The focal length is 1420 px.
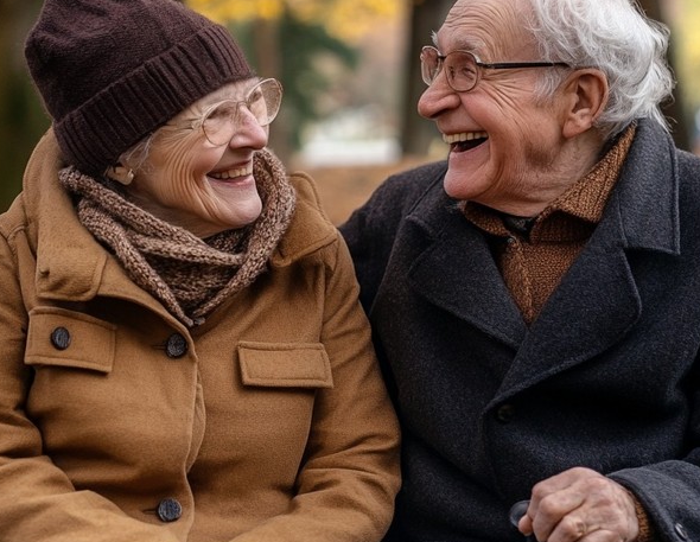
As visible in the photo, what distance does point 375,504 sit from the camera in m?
3.34

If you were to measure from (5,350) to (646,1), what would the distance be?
782 cm

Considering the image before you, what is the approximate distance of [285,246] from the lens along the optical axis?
3436 mm

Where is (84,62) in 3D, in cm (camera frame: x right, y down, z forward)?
(-62, -49, 332)

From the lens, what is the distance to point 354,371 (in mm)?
3480

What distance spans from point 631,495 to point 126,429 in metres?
1.13

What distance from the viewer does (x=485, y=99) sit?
11.3 ft

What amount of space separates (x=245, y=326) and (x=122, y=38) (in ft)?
2.42

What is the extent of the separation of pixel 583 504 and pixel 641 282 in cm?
58

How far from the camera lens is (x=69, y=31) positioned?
3326 millimetres

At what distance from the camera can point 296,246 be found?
343cm

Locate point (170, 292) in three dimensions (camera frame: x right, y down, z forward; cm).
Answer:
(-42, 5, 329)

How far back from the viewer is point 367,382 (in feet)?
11.5

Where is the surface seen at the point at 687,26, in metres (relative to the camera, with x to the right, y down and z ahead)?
(10.66, -7.72, 44.87)

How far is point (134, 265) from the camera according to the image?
3.25 meters

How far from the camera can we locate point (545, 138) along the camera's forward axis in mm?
3463

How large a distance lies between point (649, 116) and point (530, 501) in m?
1.09

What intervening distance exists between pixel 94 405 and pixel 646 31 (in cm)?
163
